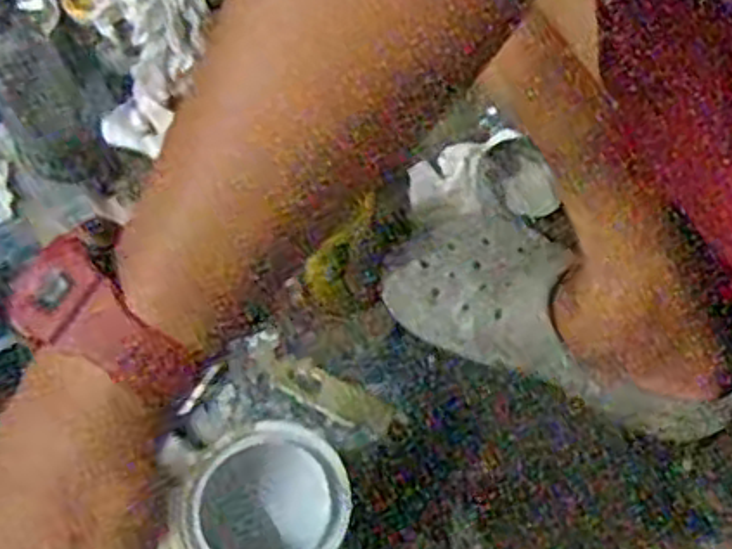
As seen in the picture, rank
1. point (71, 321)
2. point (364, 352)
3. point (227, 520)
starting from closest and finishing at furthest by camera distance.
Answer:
1. point (71, 321)
2. point (227, 520)
3. point (364, 352)

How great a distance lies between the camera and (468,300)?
0.753 m

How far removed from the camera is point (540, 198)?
0.795 m

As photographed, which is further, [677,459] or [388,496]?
[388,496]

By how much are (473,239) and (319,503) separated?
0.834 ft

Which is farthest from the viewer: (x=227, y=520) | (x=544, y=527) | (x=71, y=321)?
(x=544, y=527)

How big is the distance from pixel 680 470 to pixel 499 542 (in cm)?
14.1

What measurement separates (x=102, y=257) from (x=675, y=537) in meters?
0.479

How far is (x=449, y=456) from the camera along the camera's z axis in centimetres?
75.6

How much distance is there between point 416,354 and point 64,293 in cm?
47.1

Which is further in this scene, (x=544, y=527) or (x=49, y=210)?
(x=49, y=210)

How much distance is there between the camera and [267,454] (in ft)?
2.120

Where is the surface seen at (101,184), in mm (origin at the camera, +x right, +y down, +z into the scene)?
(-229, -78, 869)

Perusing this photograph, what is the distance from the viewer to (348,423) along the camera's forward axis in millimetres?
775

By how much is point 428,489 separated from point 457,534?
4.0 cm

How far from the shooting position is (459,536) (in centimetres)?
73.0

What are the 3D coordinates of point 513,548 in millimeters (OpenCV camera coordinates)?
(107, 197, 715)

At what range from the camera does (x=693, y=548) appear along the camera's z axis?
25.85 inches

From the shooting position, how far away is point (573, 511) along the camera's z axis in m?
0.708

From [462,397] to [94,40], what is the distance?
0.453 m

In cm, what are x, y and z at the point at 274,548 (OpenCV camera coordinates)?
(-5.8, 17.4, 63.7)

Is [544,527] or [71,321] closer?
[71,321]

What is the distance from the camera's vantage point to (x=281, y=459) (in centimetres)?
64.6
